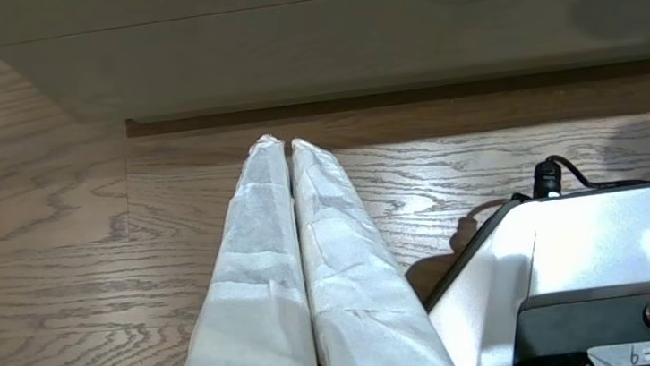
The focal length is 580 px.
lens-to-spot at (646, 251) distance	61.7 cm
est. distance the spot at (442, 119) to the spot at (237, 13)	45.5 cm
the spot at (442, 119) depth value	91.9 cm
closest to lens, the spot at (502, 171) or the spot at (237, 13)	the spot at (237, 13)
